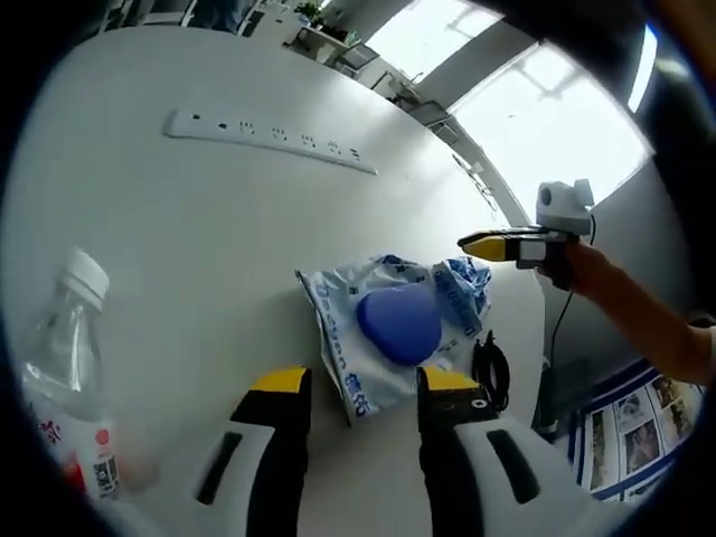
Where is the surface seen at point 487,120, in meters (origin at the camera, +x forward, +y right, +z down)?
(1.931, 1.318, -1.569)

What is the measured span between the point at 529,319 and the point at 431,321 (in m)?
0.632

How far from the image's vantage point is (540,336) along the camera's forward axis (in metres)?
0.673

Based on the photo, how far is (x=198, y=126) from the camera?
160 mm

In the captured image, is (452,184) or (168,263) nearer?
(168,263)

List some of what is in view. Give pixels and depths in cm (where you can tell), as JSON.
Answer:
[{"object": "white-and-blue plastic wipes pack", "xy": [344, 348], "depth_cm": 14.9}, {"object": "white counter", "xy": [201, 201], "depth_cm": 13.9}, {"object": "white cap", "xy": [86, 275]}, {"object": "coiled black cable", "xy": [489, 369]}, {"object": "long white power strip", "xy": [269, 137], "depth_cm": 22.1}]

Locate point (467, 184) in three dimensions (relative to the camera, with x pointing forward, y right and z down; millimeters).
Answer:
(913, 444, -355)

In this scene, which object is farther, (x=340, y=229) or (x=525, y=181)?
(x=525, y=181)

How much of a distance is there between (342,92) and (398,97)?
2457 millimetres

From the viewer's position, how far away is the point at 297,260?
0.175 m

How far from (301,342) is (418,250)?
8.32 inches

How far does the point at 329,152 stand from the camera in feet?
0.928

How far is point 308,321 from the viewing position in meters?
0.157

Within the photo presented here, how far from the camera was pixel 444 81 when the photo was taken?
2086 millimetres

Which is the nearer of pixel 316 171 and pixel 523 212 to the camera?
pixel 316 171

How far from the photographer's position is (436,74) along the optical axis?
6.985 feet

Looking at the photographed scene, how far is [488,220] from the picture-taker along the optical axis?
32.52 inches

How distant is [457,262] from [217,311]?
0.333 metres
